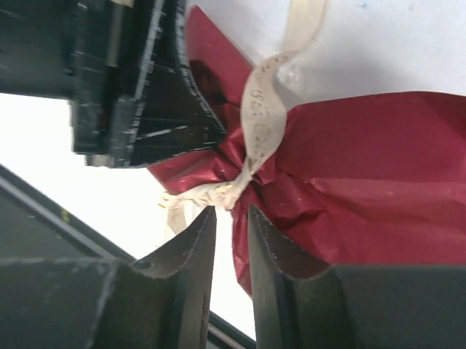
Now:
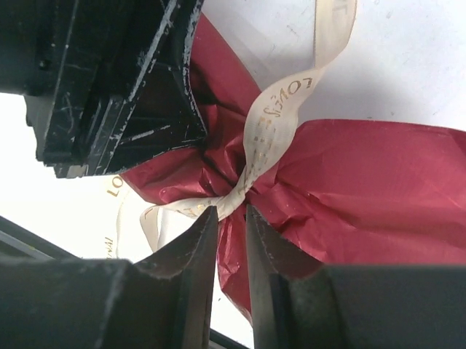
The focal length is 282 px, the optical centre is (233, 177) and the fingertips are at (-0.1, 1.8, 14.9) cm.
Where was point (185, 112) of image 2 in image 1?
[200, 114]
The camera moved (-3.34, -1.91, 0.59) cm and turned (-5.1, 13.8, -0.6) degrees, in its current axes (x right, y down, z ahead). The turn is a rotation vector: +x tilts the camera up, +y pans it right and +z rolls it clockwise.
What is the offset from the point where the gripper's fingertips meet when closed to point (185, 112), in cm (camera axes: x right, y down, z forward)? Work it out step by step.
In image 1: (200, 114)
Lens distortion: small
Corrected for the turn = (200, 114) rotated by (5.1, -13.8, 0.6) degrees = (127, 81)
Parallax in x = 127 - 185 = -58 px
Pixels from centre = 127 - 233 = -106 px
Depth = (focal length * move right - pixels from centre * move ahead) / parallax = (282 * (-3.34) - (-106) * 0.59) / (-58) = (-941.88 - (-62.54)) / (-58) = -879.34 / (-58) = 15.2 cm
Right of the camera = (x - centre x) * depth / focal length = (185 - 233) * 15.2 / 282 = -2.6 cm
Down from the camera = (y - centre y) * depth / focal length = (112 - 177) * 15.2 / 282 = -3.5 cm
Offset = (right, down, depth) - fingertips = (-2.6, -3.5, 15.2) - (-0.1, 1.8, 14.9) = (-2.5, -5.3, 0.3) cm
Between the fingers? no
